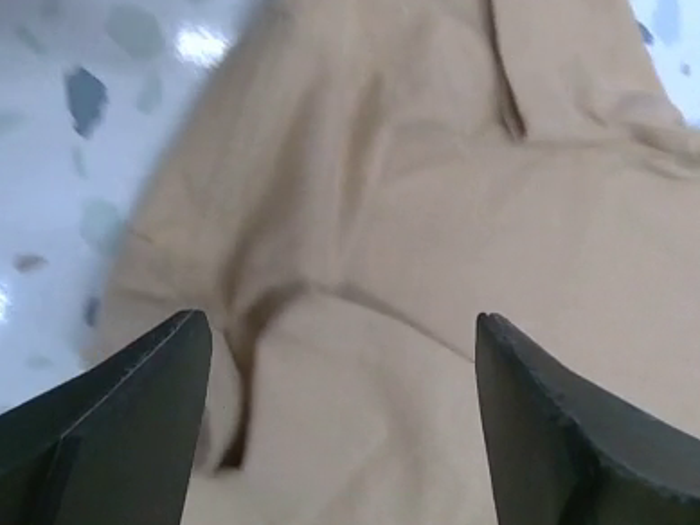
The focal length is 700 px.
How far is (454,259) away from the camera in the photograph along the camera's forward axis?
28.5cm

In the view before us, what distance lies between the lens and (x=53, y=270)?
9.29 inches

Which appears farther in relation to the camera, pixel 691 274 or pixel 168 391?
pixel 691 274

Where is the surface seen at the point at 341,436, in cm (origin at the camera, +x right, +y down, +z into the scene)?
(-0.3, 6.8, 28.4)

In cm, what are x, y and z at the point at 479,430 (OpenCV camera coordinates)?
(5.6, 7.2, 30.6)

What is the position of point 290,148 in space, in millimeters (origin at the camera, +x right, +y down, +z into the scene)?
(-21, -41, 252)

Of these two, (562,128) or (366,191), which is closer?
(366,191)

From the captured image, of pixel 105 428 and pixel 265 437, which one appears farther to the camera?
pixel 265 437

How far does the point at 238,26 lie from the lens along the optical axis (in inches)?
9.37

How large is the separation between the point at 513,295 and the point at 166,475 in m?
0.205

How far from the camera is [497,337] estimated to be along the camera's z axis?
12.6 cm

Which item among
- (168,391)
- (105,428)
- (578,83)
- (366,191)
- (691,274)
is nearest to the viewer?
(105,428)

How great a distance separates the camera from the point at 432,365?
0.956 ft

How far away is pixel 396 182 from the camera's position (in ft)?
0.885

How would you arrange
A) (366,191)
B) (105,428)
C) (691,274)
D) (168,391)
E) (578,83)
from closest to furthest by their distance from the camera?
1. (105,428)
2. (168,391)
3. (366,191)
4. (578,83)
5. (691,274)

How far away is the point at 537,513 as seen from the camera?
0.095 meters

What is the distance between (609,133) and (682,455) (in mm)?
245

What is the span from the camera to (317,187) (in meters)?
0.259

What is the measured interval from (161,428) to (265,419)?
16.0 cm

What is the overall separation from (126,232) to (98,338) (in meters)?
0.038

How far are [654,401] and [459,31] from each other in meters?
0.202

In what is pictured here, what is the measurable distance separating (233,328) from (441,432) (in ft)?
0.334

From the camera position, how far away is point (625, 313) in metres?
0.320
